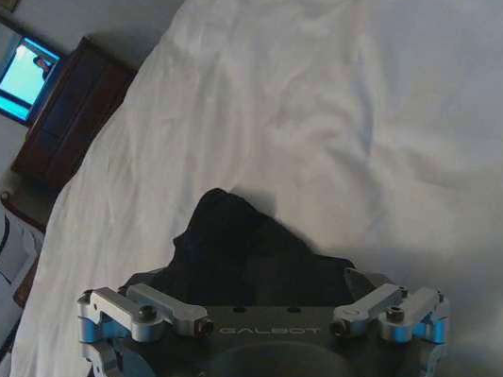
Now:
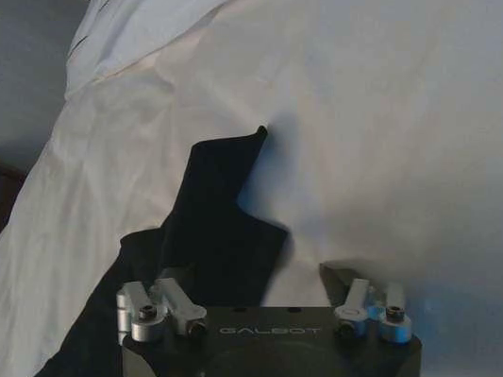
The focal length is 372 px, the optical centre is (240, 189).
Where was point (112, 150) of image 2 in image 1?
[262, 44]
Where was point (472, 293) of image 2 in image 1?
out of view
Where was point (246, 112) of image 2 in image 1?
[481, 11]
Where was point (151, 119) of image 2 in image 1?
[319, 14]
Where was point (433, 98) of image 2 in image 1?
out of view
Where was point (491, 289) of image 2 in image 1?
out of view
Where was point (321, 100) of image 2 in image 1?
out of view
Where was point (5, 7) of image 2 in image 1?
out of view
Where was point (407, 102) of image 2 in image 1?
out of view
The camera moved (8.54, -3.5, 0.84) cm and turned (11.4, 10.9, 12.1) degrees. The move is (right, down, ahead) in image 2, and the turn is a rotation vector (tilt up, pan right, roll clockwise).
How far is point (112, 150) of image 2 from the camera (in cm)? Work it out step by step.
Same point in image 1: (262, 44)
Lens distortion: small
With the camera's turn undone = (262, 44) rotated by (-11.4, -10.9, -12.1) degrees = (170, 128)
Disparity in x = 170 − 112 = 58 px
Pixels from centre = 170 − 240 = -70 px
Depth = (focal length × move right − pixels from centre × move ahead) / disparity = (372 × 8.54 − (-70) × 0.84) / 58 = (3176.88 − (-58.8)) / 58 = 3235.68 / 58 = 55.8 cm
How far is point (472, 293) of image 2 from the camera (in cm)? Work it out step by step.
Same point in image 1: out of view, so can't triangulate
Depth ≈ 14.3 cm
